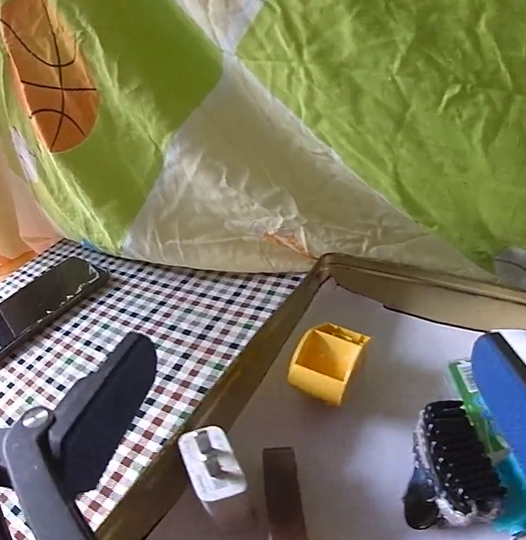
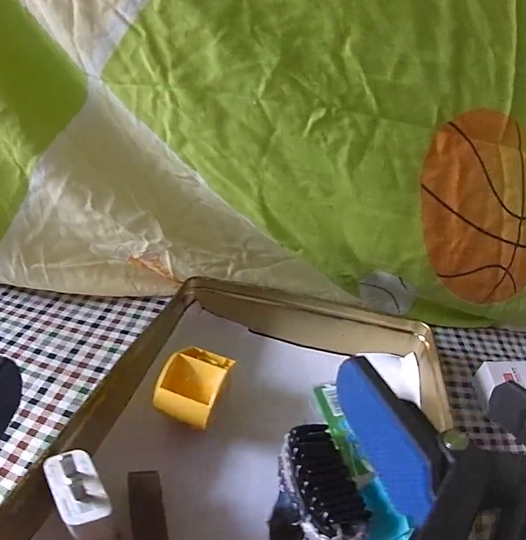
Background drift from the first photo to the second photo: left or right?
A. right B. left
B. left
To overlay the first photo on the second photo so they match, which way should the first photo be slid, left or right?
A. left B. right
A. left
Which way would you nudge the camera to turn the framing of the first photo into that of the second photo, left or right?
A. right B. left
A. right
